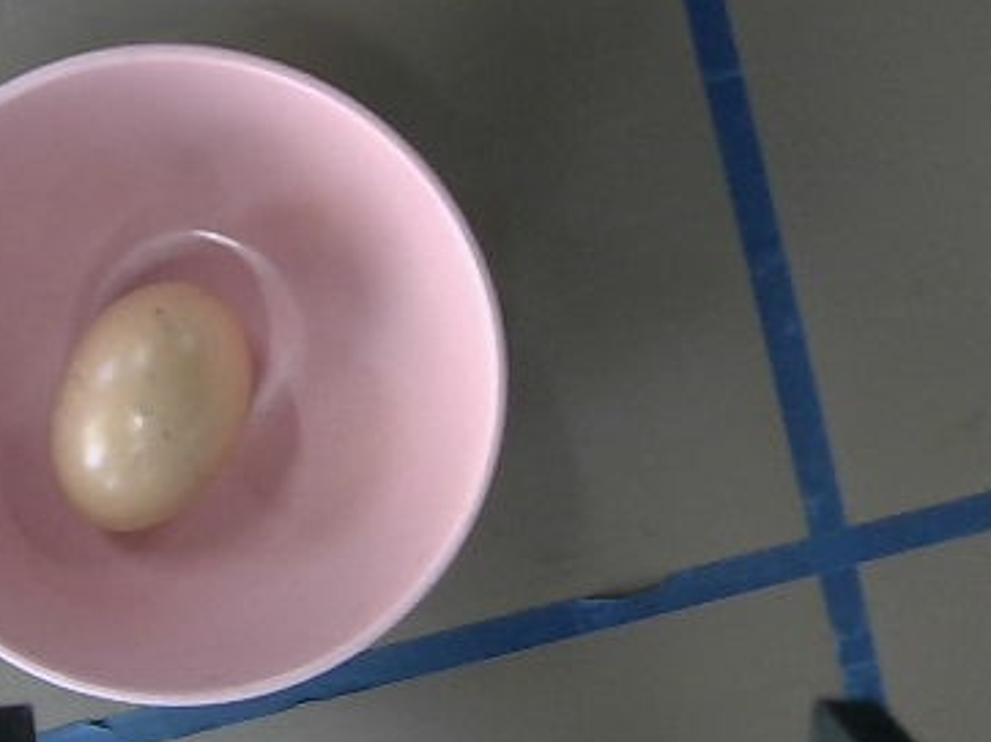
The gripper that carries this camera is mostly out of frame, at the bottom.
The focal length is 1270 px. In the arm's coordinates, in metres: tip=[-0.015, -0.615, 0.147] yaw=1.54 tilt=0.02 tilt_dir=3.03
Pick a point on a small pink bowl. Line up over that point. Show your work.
Small pink bowl: pixel (365, 521)
Where the gripper would land: (371, 486)
Offset right in the picture ≈ -0.002 m
Offset up in the picture ≈ -0.008 m
Picture right, in the arm's axes = (cos(yaw), sin(yaw)) = (cos(1.54), sin(1.54)) = (0.031, 1.000)
Picture up, in the arm's axes = (-sin(yaw), cos(yaw)) = (-1.000, 0.031)
Move = offset right × picture right + offset up × picture up = -0.002 × (0.031, 1.000) + (-0.008) × (-1.000, 0.031) = (0.008, -0.002) m
Target = tip + move = (-0.015, -0.615) + (0.008, -0.002) = (-0.007, -0.617) m
Distance to move = √(0.008² + (-0.002)²) = 0.008 m
Lined up before the move (within 0.02 m)? 0.008 < 0.02, so yes
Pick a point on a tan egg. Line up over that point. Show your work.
Tan egg: pixel (151, 409)
Where the gripper would land: (371, 486)
Offset right in the picture ≈ -0.049 m
Offset up in the picture ≈ 0.019 m
Picture right, in the arm's axes = (cos(yaw), sin(yaw)) = (cos(1.54), sin(1.54)) = (0.031, 1.000)
Picture up, in the arm's axes = (-sin(yaw), cos(yaw)) = (-1.000, 0.031)
Move = offset right × picture right + offset up × picture up = -0.049 × (0.031, 1.000) + 0.019 × (-1.000, 0.031) = (-0.021, -0.048) m
Target = tip + move = (-0.015, -0.615) + (-0.021, -0.048) = (-0.036, -0.663) m
Distance to move = √((-0.021)² + (-0.048)²) = 0.052 m
Lined up before the move (within 0.02 m)? 0.052 ≥ 0.02, so no
